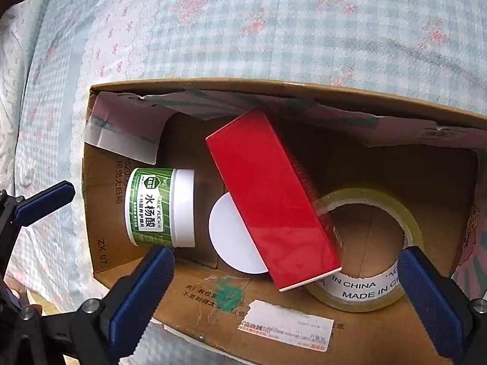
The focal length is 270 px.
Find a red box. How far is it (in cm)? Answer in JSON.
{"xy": [272, 192], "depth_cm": 14.7}
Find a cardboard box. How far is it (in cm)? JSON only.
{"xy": [382, 349], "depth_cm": 14.8}
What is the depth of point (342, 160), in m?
0.207
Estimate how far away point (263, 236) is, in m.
0.150
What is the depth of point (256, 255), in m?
0.197
